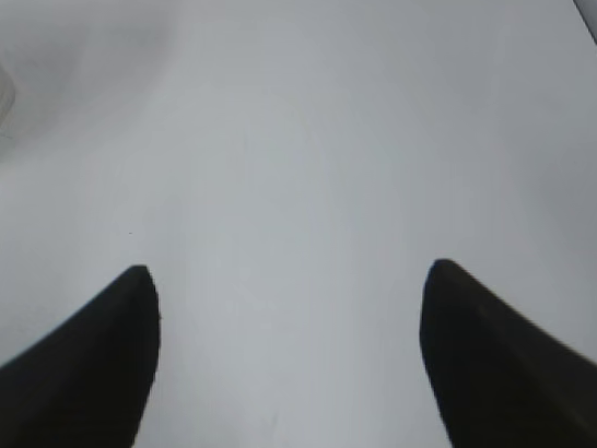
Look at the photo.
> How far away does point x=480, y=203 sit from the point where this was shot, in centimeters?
36 centimeters
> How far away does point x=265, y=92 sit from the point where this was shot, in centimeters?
42 centimeters
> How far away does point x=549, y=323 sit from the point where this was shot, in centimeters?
31 centimeters
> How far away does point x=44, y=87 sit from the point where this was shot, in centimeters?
42 centimeters
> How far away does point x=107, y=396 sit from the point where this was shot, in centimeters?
9 centimeters
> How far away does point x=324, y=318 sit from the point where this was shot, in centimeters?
32 centimeters
